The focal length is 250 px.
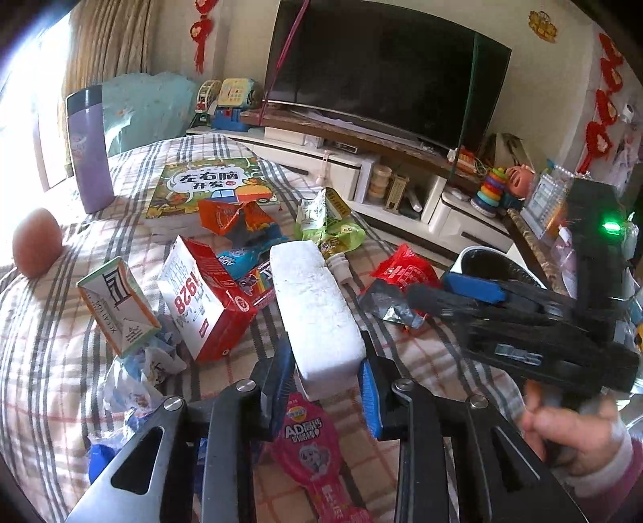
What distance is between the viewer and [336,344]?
9.9cm

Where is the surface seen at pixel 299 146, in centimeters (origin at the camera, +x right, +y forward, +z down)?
(-12.8, 110.1, -64.3)

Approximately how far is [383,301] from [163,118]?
5.377 feet

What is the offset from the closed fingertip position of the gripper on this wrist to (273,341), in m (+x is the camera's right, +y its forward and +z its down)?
(-0.038, 0.043, 0.012)

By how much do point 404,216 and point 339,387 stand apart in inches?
45.94

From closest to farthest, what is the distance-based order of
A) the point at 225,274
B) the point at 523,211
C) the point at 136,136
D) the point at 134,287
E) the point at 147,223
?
the point at 134,287, the point at 225,274, the point at 147,223, the point at 523,211, the point at 136,136

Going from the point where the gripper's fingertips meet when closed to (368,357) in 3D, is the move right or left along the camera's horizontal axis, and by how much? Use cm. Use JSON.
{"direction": "right", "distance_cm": 1.8}

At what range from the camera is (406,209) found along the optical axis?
46.62 inches

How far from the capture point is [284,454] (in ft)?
0.358

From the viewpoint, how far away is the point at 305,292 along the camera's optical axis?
11.6 cm

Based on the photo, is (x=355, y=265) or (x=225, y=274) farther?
(x=355, y=265)

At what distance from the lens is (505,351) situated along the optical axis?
90 millimetres

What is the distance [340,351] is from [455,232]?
1.143 m

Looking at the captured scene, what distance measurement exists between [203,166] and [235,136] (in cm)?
104.6

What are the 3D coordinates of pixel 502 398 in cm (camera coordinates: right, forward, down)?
(15.7, 15.8, 10.8)

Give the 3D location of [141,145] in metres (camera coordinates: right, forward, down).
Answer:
(-1.056, 0.975, -0.748)

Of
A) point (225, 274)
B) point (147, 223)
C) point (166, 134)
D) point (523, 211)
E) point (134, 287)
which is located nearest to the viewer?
point (134, 287)

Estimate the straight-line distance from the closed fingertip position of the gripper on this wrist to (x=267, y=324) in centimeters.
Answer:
7.0

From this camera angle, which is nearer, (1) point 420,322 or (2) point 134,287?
(2) point 134,287

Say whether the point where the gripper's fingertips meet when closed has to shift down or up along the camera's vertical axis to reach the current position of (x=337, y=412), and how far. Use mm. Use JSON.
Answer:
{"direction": "down", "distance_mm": 55}

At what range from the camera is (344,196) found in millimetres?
1153

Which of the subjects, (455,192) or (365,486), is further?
(455,192)

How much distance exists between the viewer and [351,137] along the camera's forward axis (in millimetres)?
979

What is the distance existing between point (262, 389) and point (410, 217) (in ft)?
3.996

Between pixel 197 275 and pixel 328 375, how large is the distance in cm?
10.5

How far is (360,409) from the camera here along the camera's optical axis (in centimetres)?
15.0

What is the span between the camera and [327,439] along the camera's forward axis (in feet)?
0.401
